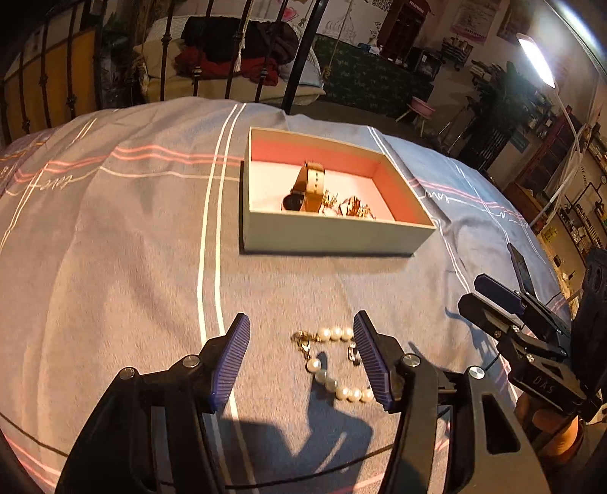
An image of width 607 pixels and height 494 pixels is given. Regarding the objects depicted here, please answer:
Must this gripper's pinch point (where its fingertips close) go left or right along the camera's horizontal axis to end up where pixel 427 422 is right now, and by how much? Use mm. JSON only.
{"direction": "right", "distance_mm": 34}

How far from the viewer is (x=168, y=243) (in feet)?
0.565

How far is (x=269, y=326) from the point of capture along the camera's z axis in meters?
0.161

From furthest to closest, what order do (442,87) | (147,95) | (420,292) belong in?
(442,87), (147,95), (420,292)

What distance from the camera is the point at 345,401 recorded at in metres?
0.138

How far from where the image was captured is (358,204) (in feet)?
0.848

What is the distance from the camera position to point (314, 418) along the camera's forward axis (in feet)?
0.414

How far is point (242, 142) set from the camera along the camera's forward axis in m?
0.297

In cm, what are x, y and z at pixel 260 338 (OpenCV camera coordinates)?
(-3.0, 5.7, 15.3)

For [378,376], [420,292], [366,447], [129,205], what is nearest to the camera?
[378,376]

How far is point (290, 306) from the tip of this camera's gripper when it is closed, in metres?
0.046

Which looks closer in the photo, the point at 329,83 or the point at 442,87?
the point at 329,83

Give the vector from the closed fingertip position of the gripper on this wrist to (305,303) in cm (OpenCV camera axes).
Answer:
(0.3, 0.3, 5.1)

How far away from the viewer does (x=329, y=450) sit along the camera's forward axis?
0.110 m

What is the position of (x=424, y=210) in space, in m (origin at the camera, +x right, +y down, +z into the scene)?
(0.141, -0.053, 0.241)

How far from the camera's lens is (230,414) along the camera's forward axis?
113 mm

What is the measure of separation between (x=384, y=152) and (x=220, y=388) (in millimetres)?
477

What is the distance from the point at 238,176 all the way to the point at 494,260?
0.429 m

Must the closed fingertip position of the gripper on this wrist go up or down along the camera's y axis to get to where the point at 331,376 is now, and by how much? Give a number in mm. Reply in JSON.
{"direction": "down", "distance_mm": 50}

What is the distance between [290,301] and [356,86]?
266.2 cm

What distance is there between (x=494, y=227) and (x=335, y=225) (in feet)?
1.490

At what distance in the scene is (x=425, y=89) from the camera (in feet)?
7.275

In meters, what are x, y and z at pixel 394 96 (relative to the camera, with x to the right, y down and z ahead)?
(1.127, -1.958, 2.209)

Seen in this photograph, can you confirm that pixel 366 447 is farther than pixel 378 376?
Yes

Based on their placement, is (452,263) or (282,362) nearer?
(282,362)

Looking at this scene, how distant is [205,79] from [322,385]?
1323 millimetres

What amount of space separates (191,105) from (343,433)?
19.06 inches
